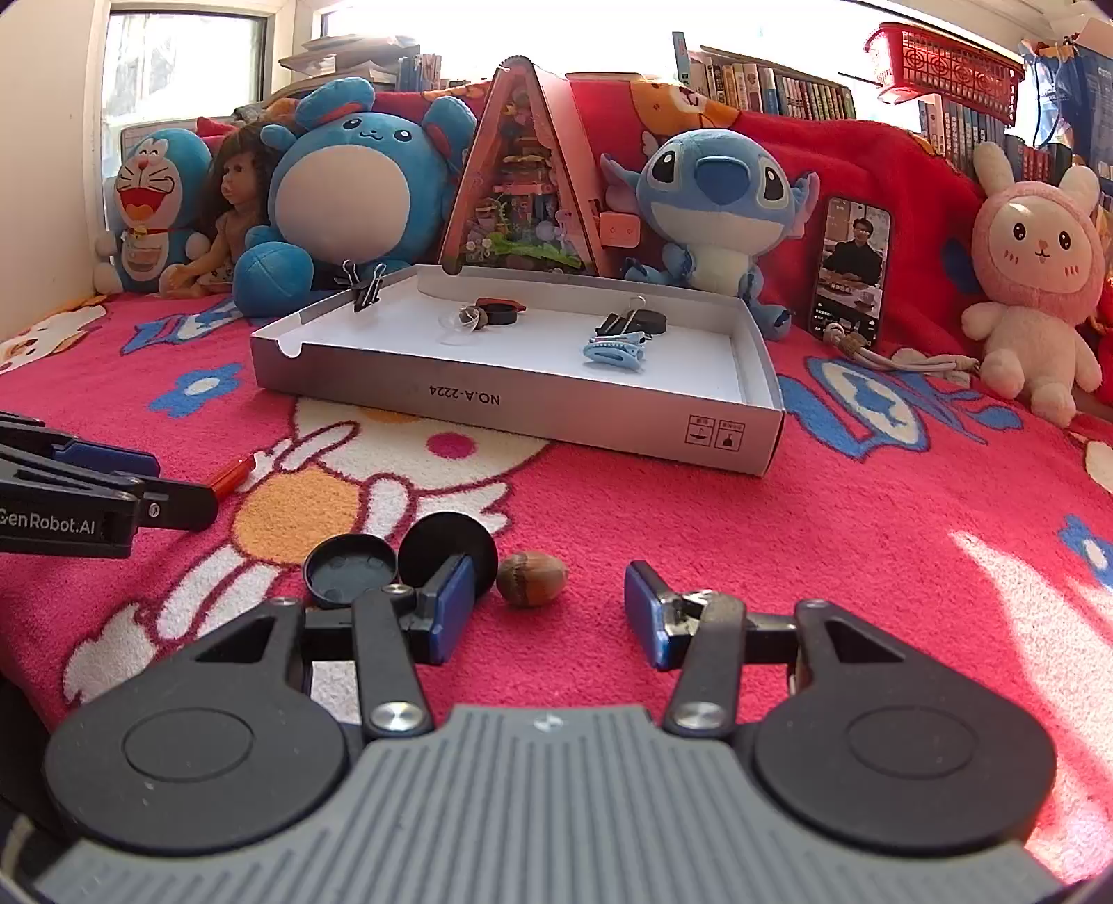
If motion from the binder clip's position to the propped phone's position continued one more equal step, would it end up to the right or left of the propped phone?
A. left B. right

B

If you tore the picture into two strips with a vertical tear separating the brown hazelnut from the propped phone, which strip would the brown hazelnut be on, the right or left strip?
A. left B. right

A

A time-of-flight sensor at the camera times light round trips. Which gives the longer round trip: the brown hazelnut or the binder clip?
A. the brown hazelnut B. the binder clip

B

